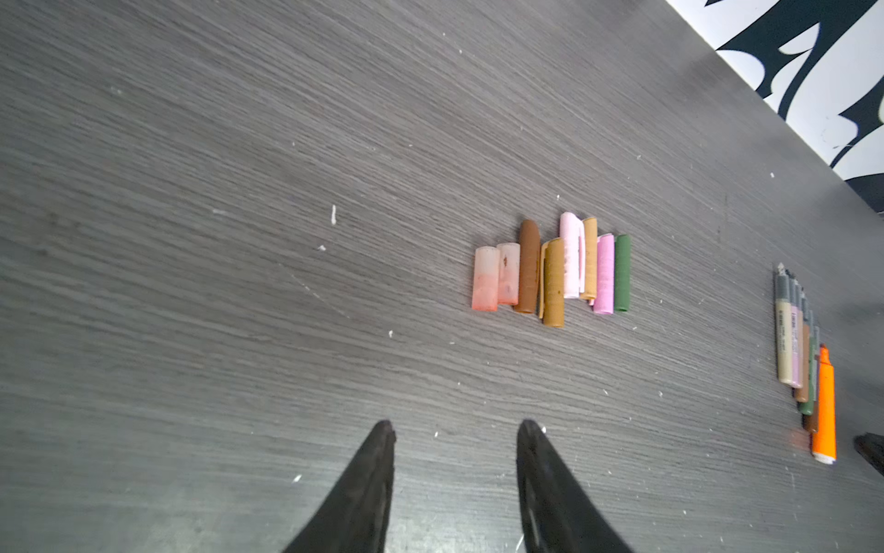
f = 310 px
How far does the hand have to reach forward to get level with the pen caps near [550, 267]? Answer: 0.126 meters
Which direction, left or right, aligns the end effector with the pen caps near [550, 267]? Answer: right
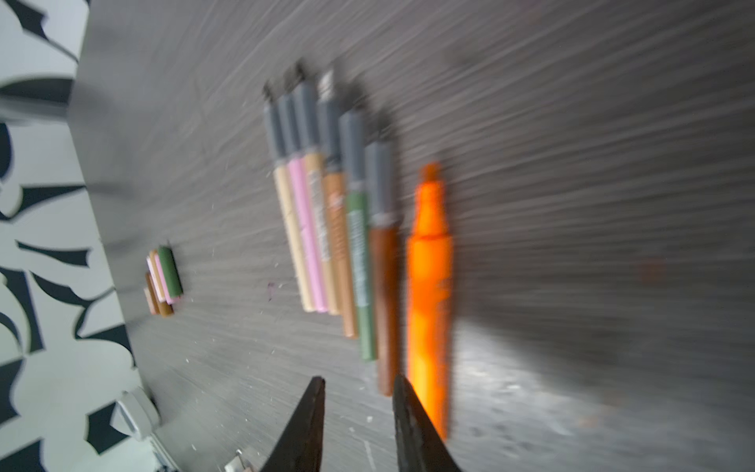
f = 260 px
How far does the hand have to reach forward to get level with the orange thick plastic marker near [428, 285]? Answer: 0.020 meters
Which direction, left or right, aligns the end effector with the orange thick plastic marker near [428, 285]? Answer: right
